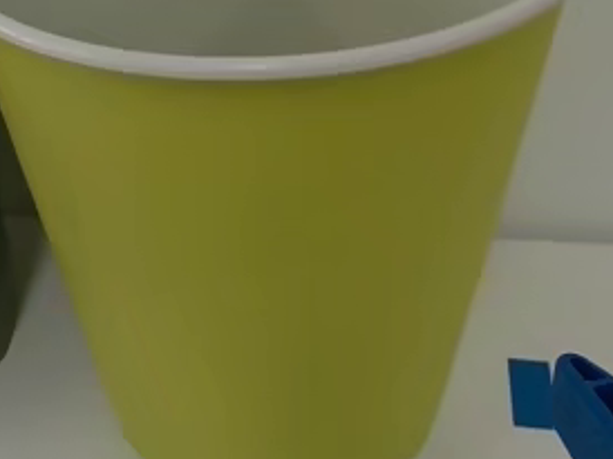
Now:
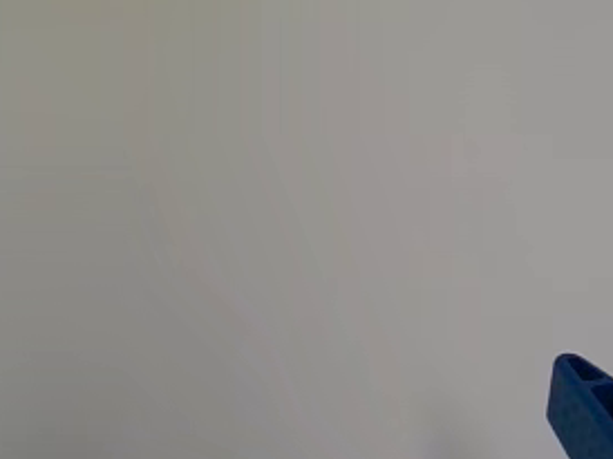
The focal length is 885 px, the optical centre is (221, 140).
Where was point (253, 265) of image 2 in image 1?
out of view
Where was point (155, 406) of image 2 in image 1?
out of view
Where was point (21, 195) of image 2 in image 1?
out of view
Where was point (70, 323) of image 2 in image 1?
out of view
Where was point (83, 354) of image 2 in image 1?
out of view
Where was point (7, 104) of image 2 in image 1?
out of view
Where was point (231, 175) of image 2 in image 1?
out of view
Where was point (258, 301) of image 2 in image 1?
out of view
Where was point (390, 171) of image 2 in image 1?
out of view
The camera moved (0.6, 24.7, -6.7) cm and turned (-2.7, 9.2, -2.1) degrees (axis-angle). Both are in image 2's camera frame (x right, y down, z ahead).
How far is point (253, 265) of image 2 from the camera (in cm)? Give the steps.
Same point in image 1: out of view, so can't triangulate
Depth by eye ≈ 24.9 cm
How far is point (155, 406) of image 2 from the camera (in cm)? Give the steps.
Same point in image 1: out of view, so can't triangulate
Depth by eye ≈ 21.0 cm
